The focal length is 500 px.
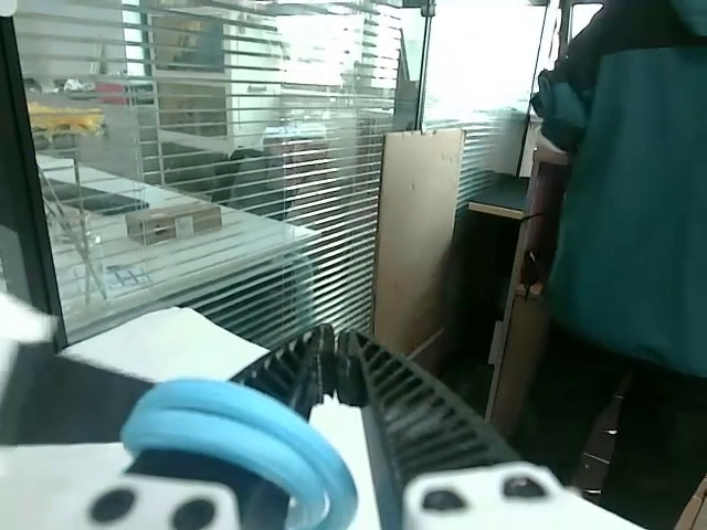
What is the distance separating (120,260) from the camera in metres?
0.76

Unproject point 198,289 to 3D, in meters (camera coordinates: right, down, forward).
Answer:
(-0.301, 0.044, 0.901)

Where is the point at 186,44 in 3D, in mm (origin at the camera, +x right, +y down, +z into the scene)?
(-272, -336, 761)

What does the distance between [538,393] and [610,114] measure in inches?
22.74

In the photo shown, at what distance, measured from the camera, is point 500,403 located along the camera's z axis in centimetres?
132.9

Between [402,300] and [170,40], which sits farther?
[402,300]

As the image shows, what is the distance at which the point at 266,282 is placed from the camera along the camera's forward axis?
1.03 m

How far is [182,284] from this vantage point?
2.857 ft

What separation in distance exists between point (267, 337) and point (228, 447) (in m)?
1.02

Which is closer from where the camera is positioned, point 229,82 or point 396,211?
point 229,82

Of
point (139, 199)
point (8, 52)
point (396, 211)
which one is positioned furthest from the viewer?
point (396, 211)

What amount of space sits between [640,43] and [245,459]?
83.8 centimetres

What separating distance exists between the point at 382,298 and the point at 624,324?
0.62 m

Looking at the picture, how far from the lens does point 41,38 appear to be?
23.61 inches

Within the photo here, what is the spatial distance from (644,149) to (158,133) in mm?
728

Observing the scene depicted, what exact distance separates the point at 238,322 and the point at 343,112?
500 mm

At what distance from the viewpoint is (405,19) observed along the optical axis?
1173 millimetres

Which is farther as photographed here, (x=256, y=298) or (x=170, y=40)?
(x=256, y=298)

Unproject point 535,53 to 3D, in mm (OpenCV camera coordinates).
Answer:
(638, -793, 1867)

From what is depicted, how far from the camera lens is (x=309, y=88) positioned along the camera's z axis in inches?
38.86

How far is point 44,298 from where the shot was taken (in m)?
0.66

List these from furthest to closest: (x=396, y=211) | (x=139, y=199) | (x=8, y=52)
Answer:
1. (x=396, y=211)
2. (x=139, y=199)
3. (x=8, y=52)

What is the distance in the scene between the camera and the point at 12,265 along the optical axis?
2.099ft
